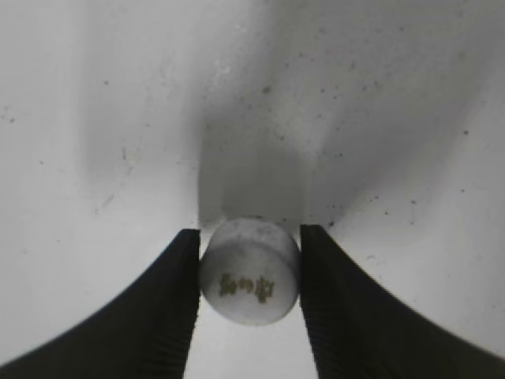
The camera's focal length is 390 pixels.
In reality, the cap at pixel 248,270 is 3 cm wide.
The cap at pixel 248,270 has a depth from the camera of 10 cm.
